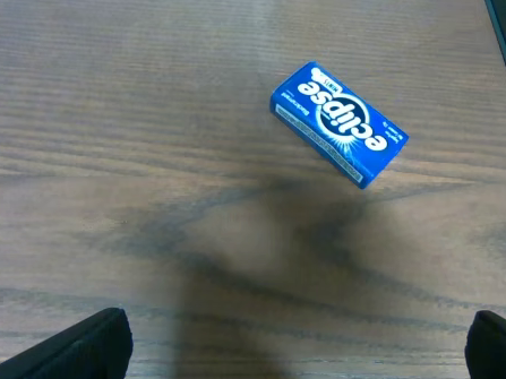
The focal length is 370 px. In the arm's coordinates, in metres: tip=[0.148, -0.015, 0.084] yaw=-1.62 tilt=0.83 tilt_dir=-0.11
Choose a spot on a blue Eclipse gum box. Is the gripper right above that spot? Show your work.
Blue Eclipse gum box: at (357, 138)
Where the gripper would land: (279, 336)
Error right in the image ≈ 0.040 m
Error up in the image ≈ 0.104 m
Image right, in the arm's axes = (cos(yaw), sin(yaw)) = (cos(-1.62), sin(-1.62)) = (-0.049, -0.999)
Image up, in the arm's axes = (-sin(yaw), cos(yaw)) = (0.999, -0.049)
Move = error right · image right + error up · image up = 0.040 · (-0.049, -0.999) + 0.104 · (0.999, -0.049) = (0.102, -0.045) m
New position = tip + move = (0.148, -0.015) + (0.102, -0.045) = (0.250, -0.060) m
Distance to move = √(0.102² + (-0.045)²) = 0.111 m
Lined up (within 0.02 m)? 0.111 ≥ 0.02, so no
